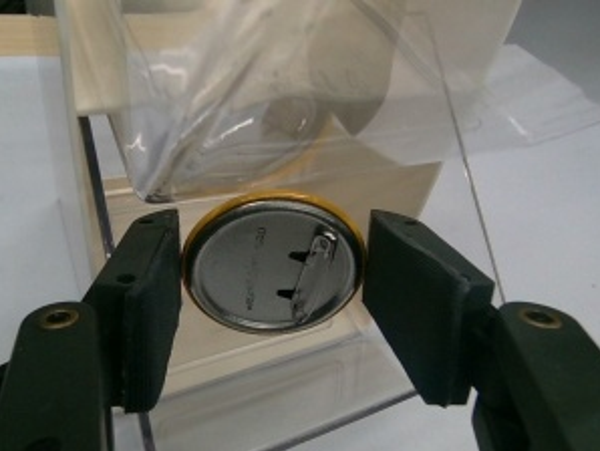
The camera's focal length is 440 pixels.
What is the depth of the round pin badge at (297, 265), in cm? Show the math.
Actual size ≈ 4.3 cm
Edge pixels: (186, 265), (361, 265)
Apparent size = 361 − 186 = 175 px
Distance = focal length × actual size / apparent size = 440 × 4.3 / 175 = 10.8 cm
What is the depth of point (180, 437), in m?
0.18
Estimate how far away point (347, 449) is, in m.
0.20
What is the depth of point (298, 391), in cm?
20.7
